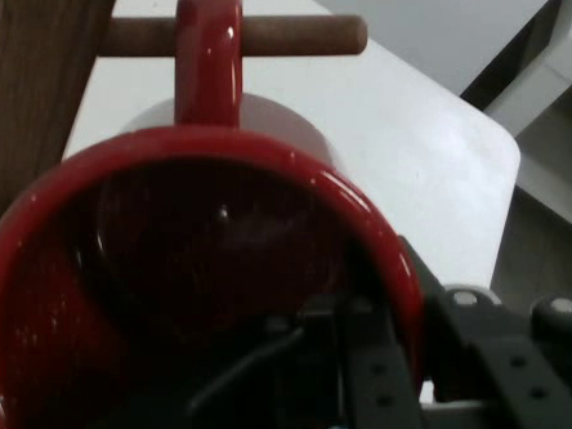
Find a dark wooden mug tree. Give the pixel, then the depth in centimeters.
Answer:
(62, 49), 16.7 centimeters

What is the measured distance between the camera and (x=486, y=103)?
5.309 feet

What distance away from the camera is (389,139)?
2.040 ft

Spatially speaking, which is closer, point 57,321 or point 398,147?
point 57,321

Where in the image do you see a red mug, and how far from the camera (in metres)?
(191, 254), 0.224 metres

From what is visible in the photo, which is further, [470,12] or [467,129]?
[470,12]

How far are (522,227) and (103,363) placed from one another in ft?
4.583

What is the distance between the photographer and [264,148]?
14.8cm

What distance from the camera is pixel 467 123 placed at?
0.678m

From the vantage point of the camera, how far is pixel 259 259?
22.4cm

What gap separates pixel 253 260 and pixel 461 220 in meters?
0.410

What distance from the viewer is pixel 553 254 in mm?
1510

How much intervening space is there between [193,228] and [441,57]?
1.003 metres

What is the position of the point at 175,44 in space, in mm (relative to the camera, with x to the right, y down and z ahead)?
(-24, -37, 167)

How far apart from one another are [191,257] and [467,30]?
973mm

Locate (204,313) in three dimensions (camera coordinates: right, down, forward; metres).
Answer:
(-0.024, 0.029, 0.230)

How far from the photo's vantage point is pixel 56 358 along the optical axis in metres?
0.193

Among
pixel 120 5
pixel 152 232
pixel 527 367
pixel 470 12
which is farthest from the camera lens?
pixel 470 12

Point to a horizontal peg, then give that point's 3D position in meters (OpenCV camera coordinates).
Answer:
(291, 36), at (0.001, -0.039, 0.169)

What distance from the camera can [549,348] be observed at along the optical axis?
0.499 ft
